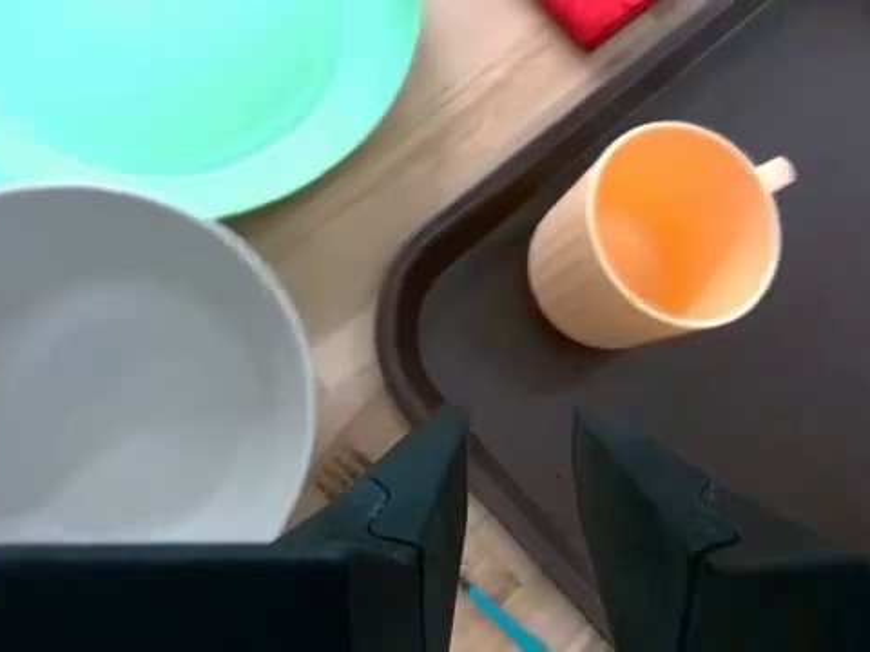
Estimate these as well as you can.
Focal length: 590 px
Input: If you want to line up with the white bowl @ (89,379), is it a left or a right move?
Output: Going by the photo, left.
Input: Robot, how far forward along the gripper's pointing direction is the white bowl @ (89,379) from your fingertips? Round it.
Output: Still 14 centimeters.
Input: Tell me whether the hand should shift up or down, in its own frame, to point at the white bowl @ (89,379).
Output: Go down.
